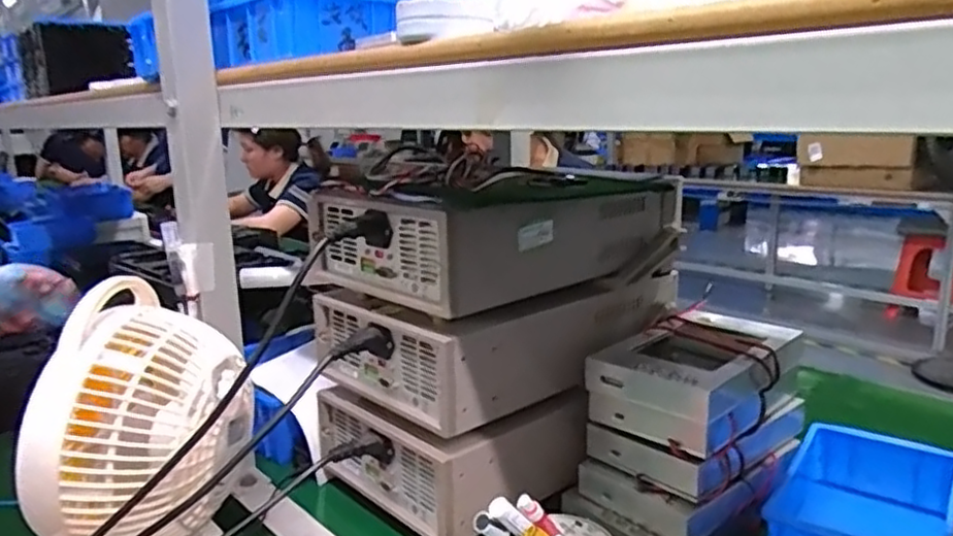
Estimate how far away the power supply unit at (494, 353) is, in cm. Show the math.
Endpoints: (314, 319), (676, 301)
Physical size ≈ 38.8 cm
Size in the image = sqrt((676 - 314)^2 + (319 - 301)^2) = 362 px
Focal length ≈ 690 px
Depth = focal length * physical size / size in the image = 690 * 38.8 / 362 = 74.0 cm
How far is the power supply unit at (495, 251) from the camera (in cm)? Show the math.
Endpoints: (313, 228), (676, 221)
Physical size ≈ 37.7 cm
Size in the image = sqrt((676 - 313)^2 + (228 - 221)^2) = 363 px
Depth = focal length * physical size / size in the image = 690 * 37.7 / 363 = 71.7 cm
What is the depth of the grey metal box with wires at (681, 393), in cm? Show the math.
Endpoints: (584, 383), (796, 383)
Physical size ≈ 20.3 cm
Size in the image = 796 - 584 = 212 px
Depth = focal length * physical size / size in the image = 690 * 20.3 / 212 = 66.1 cm
